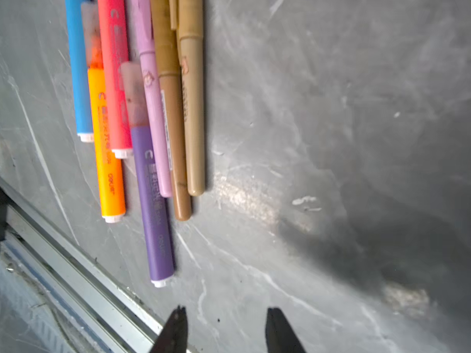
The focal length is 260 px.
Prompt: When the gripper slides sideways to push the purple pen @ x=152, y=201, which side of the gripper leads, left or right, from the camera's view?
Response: left

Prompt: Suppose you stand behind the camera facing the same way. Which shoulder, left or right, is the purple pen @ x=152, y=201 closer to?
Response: left

